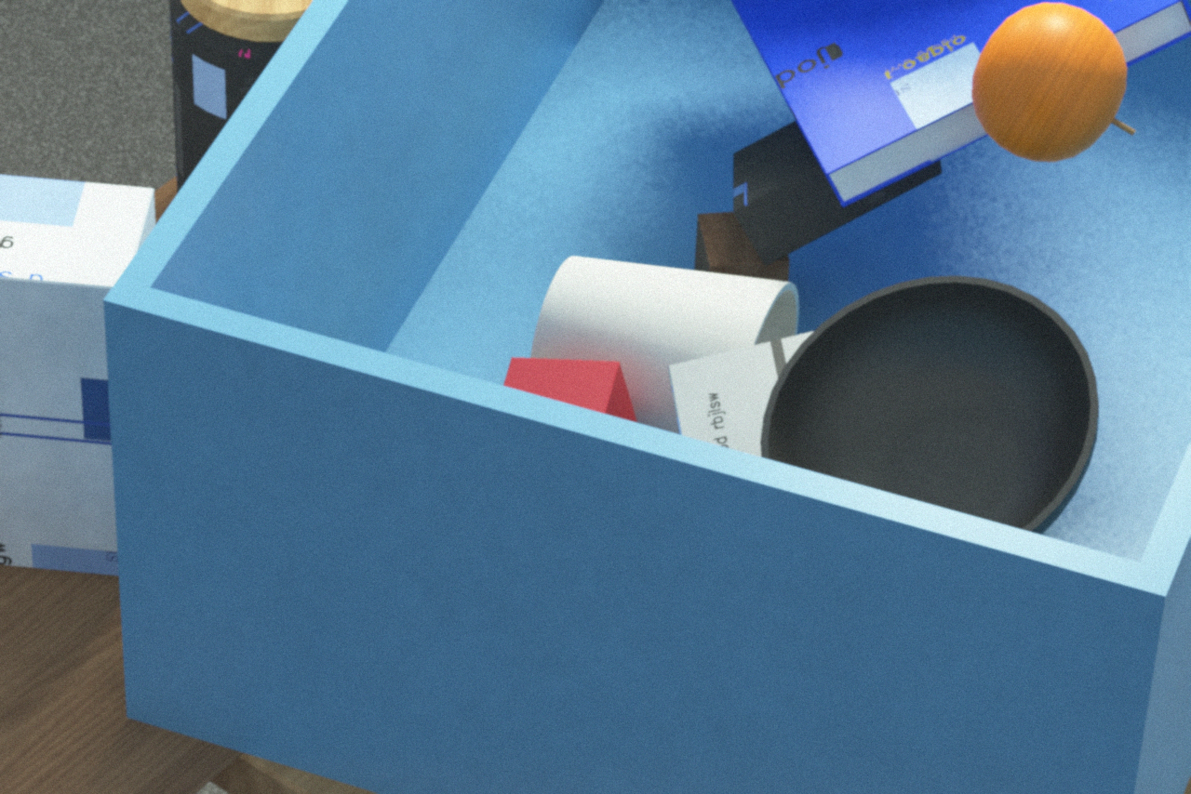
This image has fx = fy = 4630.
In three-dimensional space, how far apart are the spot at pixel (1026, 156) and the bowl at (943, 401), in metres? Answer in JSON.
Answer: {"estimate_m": 0.15}
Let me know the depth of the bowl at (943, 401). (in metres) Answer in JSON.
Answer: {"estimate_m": 1.74}
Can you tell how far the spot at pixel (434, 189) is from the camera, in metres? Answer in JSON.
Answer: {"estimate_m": 1.99}
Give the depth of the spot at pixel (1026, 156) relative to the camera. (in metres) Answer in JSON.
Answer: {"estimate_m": 1.85}
